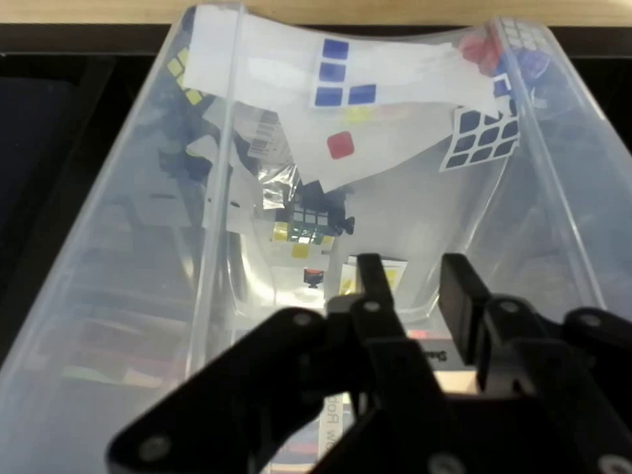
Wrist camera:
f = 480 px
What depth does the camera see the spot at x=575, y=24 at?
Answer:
332 mm.
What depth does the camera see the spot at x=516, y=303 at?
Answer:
128 mm.
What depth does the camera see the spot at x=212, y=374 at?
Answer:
99 mm.
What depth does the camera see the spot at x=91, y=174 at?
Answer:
289 mm.
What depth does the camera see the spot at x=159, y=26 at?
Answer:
337 mm.
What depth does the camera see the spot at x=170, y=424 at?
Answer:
86 mm.
